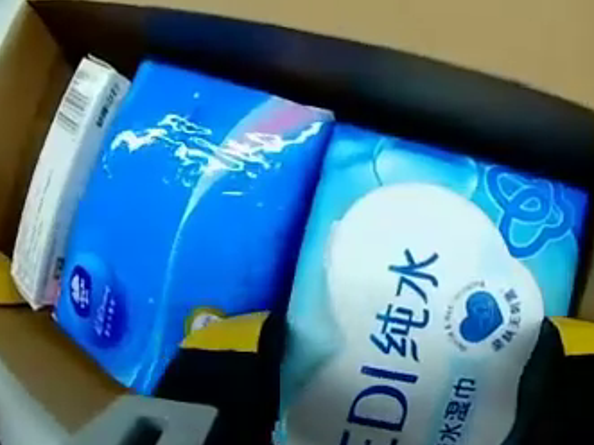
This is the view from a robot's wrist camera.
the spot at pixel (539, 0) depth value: 82 mm.
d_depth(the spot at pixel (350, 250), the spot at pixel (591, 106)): 43 mm.
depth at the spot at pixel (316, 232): 120 mm.
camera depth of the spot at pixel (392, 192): 115 mm.
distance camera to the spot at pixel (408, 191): 114 mm.
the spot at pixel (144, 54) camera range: 148 mm.
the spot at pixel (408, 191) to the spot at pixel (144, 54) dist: 127 mm.
